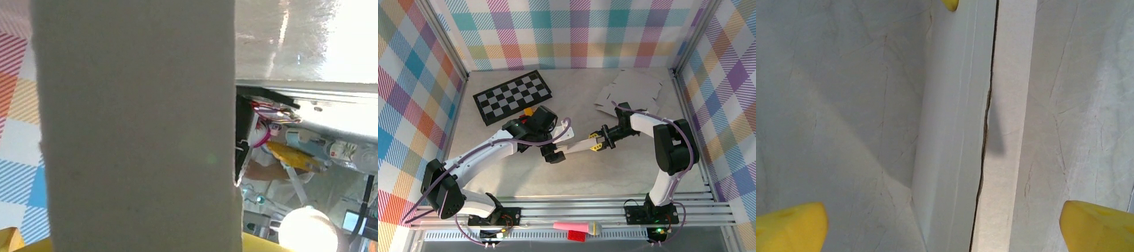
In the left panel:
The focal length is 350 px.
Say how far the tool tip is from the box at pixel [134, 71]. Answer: That's about 59 millimetres.
